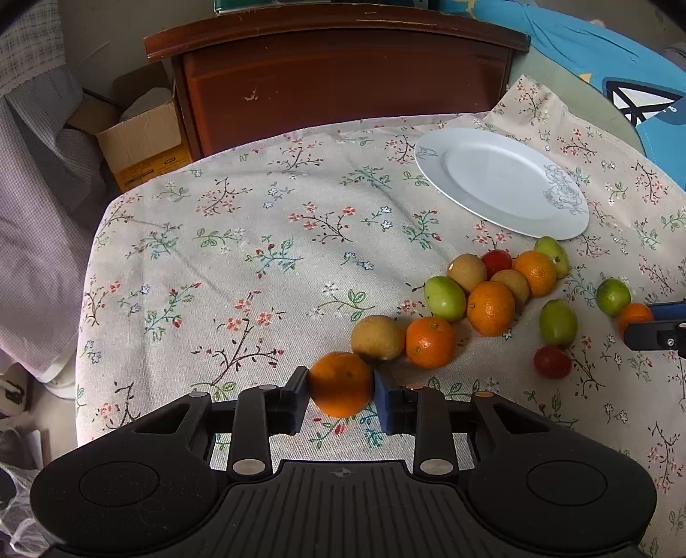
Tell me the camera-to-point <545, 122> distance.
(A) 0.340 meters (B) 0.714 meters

A

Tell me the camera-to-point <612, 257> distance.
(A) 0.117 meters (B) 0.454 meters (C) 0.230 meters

C

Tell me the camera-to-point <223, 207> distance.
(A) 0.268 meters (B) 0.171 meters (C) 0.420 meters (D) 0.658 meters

A

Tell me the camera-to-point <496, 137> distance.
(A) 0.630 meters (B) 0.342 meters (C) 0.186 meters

B

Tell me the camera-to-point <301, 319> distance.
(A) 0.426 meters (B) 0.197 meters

B

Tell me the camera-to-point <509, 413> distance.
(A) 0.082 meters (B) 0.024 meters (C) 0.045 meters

A

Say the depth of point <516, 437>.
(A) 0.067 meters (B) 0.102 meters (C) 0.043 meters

A

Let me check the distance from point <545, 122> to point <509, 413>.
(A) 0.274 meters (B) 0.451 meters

B

